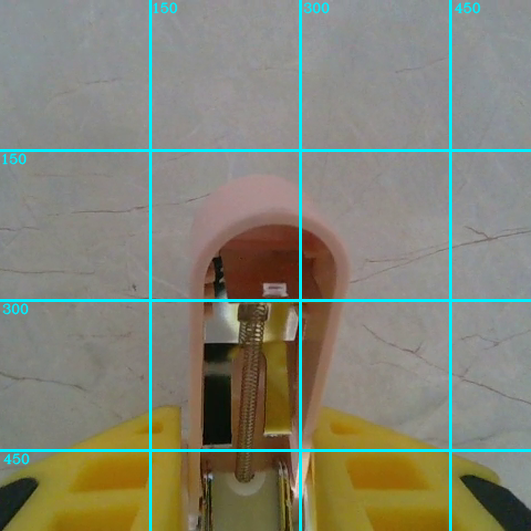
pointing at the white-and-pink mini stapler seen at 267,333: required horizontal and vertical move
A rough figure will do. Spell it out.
right zero centimetres, up three centimetres
